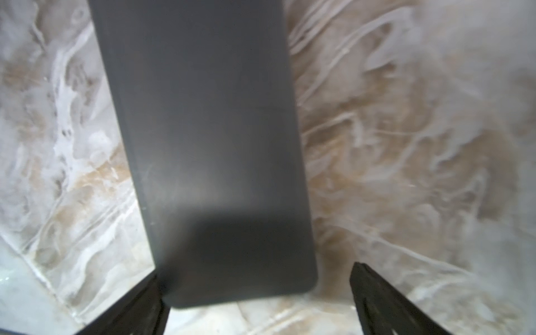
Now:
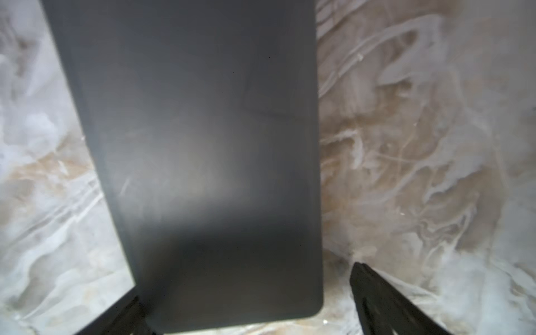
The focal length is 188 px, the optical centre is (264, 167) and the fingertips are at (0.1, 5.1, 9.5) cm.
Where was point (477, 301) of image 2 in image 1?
[517, 276]
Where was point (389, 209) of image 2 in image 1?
[398, 182]
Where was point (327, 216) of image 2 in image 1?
[338, 195]
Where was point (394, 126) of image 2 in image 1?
[387, 103]
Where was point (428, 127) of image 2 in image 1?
[420, 100]
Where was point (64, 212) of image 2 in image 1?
[114, 211]
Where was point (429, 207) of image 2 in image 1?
[438, 176]
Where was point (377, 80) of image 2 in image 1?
[363, 67]
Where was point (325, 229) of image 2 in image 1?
[338, 207]
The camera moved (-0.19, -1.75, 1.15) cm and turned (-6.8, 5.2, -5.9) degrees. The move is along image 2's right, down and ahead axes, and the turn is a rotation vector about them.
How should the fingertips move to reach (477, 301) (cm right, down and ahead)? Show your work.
In image 1: (517, 276)
Lens distortion: small
Corrected for the turn = (517, 276) rotated by (6.8, -5.2, 5.9) degrees = (452, 259)
Parallax in y = 259 - 301 = -42 px
Pixels from centre = 259 - 167 = 92 px
Depth = (focal length * move down - pixels from centre * move ahead) / parallax = (188 * (-1.75) - 92 * 1.15) / (-42) = (-329 - 105.8) / (-42) = -434.8 / (-42) = 10.4 cm
Right of the camera ≈ 11.8 cm
Down from the camera ≈ 6.9 cm
From the fingertips = (right, down, depth) - fingertips = (11.8, 6.9, 10.4) - (0.1, 5.1, 9.5) = (11.7, 1.8, 0.9) cm
Between the fingers? no
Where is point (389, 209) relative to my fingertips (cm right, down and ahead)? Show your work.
In image 1: (398, 182)
Lens distortion: small
Corrected for the turn = (398, 182) rotated by (6.8, -5.2, 5.9) degrees = (372, 171)
Parallax in y = 171 - 209 = -38 px
Pixels from centre = 171 - 167 = 4 px
Depth = (focal length * move down - pixels from centre * move ahead) / parallax = (188 * (-1.75) - 4 * 1.15) / (-38) = (-329 - 4.6) / (-38) = -333.6 / (-38) = 8.8 cm
Right of the camera = (x - centre x) * depth / focal length = (389 - 264) * 8.8 / 188 = 5.9 cm
Down from the camera = (y - centre y) * depth / focal length = (209 - 167) * 8.8 / 188 = 2.0 cm
From the fingertips = (right, down, depth) - fingertips = (5.9, 2.0, 8.8) - (0.1, 5.1, 9.5) = (5.8, -3.1, -0.7) cm
Between the fingers? no
